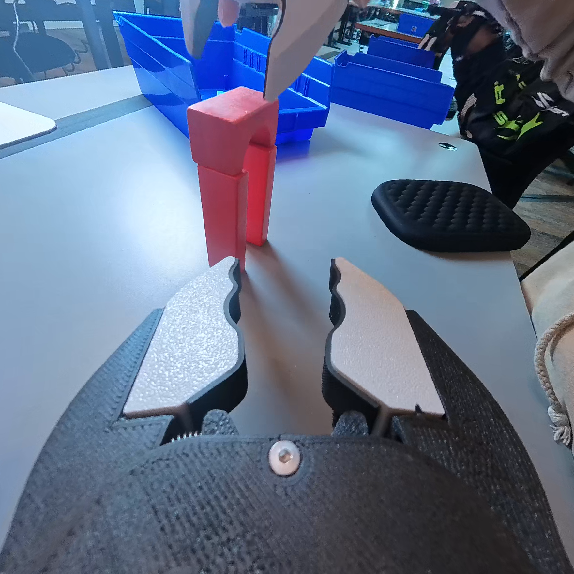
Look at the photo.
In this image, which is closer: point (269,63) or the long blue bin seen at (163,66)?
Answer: point (269,63)
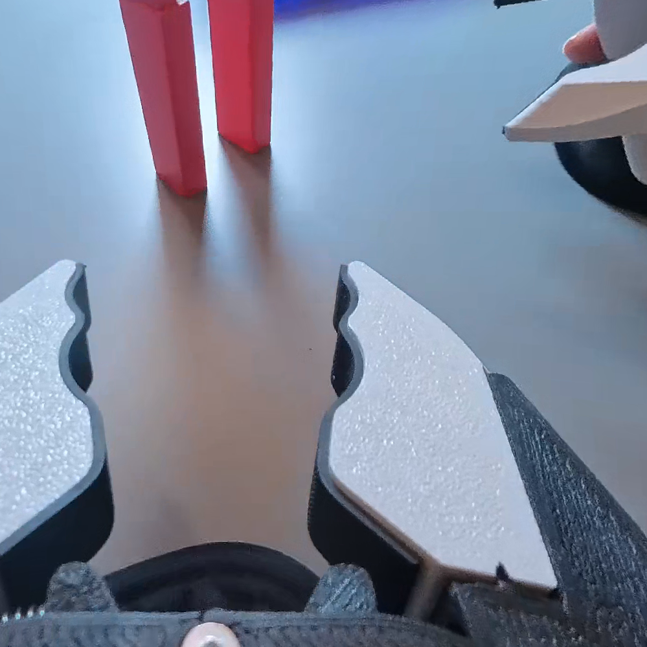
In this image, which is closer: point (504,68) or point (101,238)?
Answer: point (101,238)
